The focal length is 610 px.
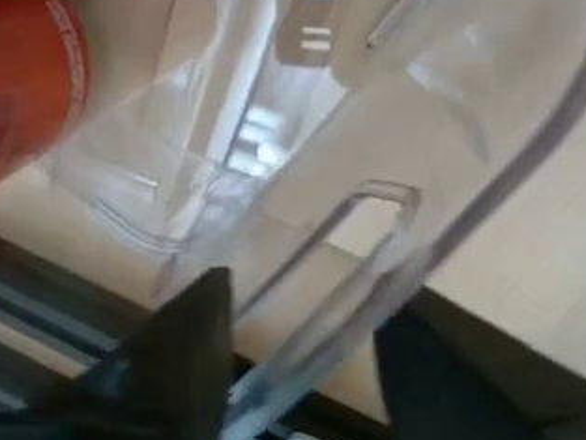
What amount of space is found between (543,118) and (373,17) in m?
0.06

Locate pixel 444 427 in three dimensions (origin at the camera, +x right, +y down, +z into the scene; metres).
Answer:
(0.018, 0.025, 0.077)

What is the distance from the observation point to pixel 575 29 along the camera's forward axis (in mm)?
162

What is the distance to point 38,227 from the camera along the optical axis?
231 mm

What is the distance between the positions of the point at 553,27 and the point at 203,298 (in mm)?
125

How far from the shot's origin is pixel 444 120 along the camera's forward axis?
0.18m

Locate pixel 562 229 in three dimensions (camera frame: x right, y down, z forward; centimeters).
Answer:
(7.8, 0.3, 18.7)

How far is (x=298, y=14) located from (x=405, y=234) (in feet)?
0.25

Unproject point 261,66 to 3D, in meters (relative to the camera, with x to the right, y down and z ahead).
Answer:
(-0.010, -0.047, 0.183)

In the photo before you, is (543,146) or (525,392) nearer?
(525,392)

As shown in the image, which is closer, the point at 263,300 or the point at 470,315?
the point at 470,315

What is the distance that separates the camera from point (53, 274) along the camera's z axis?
235mm

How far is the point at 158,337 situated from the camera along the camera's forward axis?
0.250ft

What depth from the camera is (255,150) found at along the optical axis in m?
0.20

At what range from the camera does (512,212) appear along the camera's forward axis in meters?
0.19

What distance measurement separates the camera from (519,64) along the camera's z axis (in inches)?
6.65

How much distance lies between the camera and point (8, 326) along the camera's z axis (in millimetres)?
234

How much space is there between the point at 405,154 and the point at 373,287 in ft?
0.16

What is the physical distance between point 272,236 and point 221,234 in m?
0.02

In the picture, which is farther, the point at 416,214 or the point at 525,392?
the point at 416,214

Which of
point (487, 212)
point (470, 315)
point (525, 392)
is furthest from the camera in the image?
point (487, 212)

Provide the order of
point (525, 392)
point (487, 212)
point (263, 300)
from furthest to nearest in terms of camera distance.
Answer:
point (263, 300) → point (487, 212) → point (525, 392)

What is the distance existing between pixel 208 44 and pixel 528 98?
9.3cm
